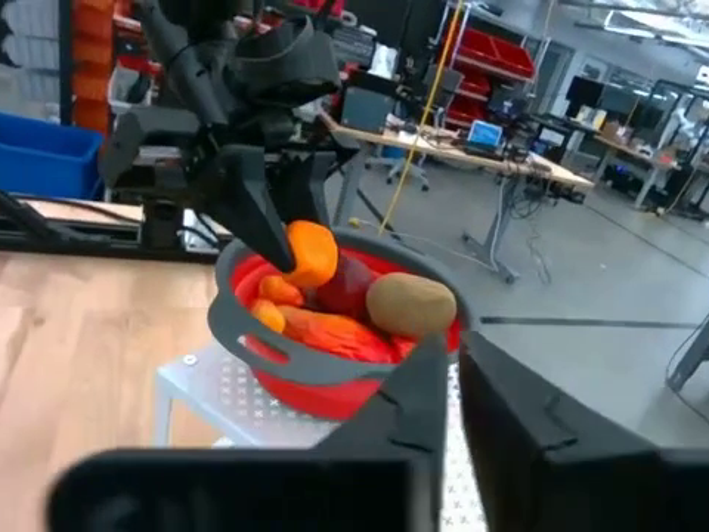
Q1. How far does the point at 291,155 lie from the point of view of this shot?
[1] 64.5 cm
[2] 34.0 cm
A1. 2

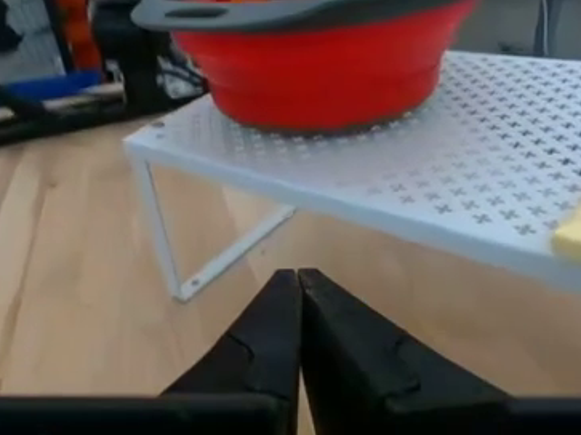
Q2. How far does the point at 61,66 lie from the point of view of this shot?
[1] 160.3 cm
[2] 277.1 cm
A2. 2

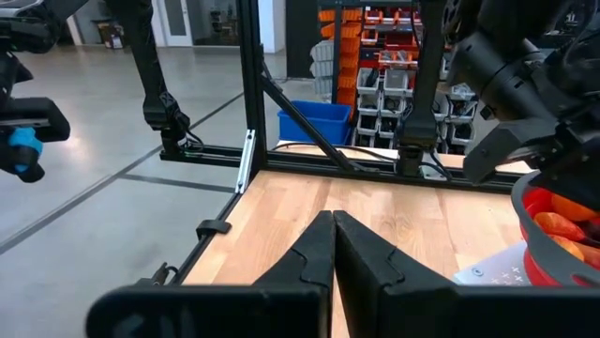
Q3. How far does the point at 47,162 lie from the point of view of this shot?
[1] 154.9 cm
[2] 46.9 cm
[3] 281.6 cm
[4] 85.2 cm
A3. 3

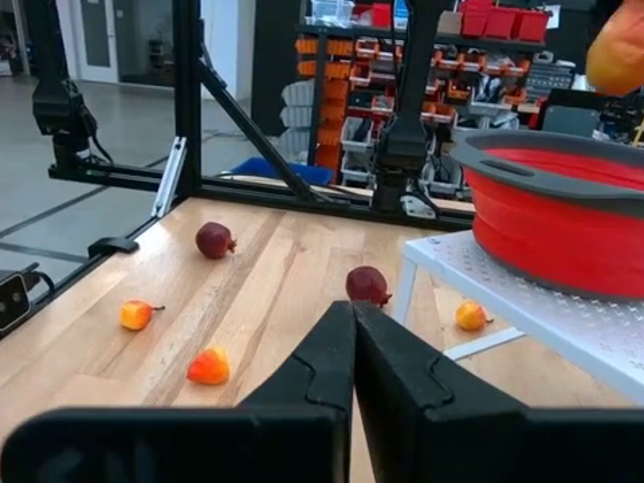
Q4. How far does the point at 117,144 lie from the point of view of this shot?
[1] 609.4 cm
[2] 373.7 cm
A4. 2

